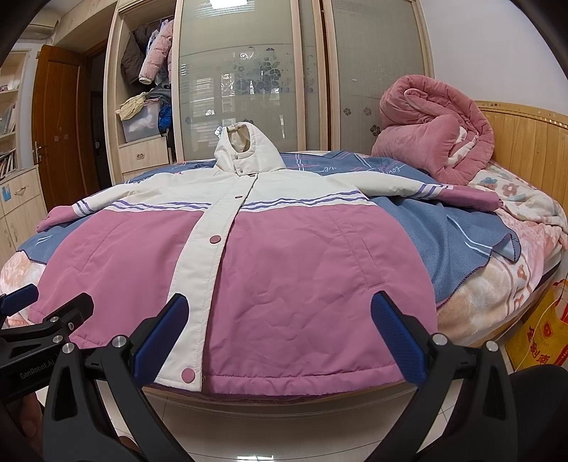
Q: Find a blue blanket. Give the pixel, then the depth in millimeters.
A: (444,227), 281 millimeters
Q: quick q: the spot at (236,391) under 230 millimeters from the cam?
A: Yes.
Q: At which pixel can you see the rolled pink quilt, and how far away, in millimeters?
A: (437,142), 656 millimeters
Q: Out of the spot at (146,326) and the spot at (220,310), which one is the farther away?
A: The spot at (220,310).
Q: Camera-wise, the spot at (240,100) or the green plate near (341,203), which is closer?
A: Green plate not visible.
